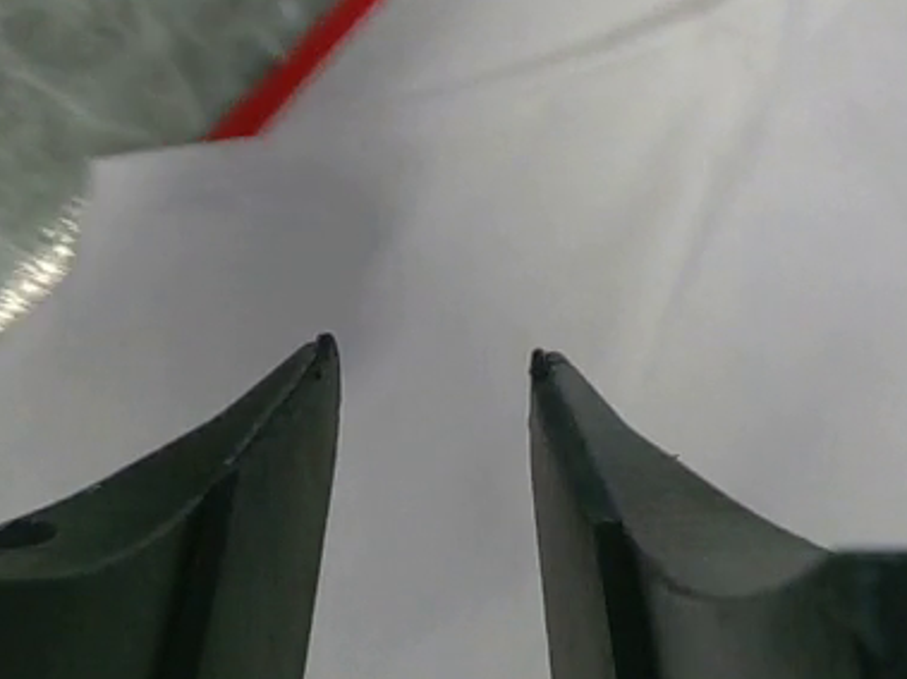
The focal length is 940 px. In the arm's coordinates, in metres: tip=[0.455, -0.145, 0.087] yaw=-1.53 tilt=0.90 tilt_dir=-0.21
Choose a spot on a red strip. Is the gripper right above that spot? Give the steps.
Red strip: pixel (278, 84)
Where the gripper would land: (356, 326)
Offset right in the picture ~ -0.019 m
Offset up in the picture ~ 0.054 m
Picture right, in the arm's axes = (cos(yaw), sin(yaw)) = (cos(-1.53), sin(-1.53)) = (0.041, -0.999)
Picture up, in the arm's axes = (-sin(yaw), cos(yaw)) = (0.999, 0.041)
Move = offset right * picture right + offset up * picture up = -0.019 * (0.041, -0.999) + 0.054 * (0.999, 0.041) = (0.053, 0.021) m
New position = tip + move = (0.455, -0.145) + (0.053, 0.021) = (0.508, -0.124) m
Distance to move = sqrt(0.053**2 + 0.021**2) = 0.057 m
Lined up (within 0.02 m)? 0.057 >= 0.02, so no
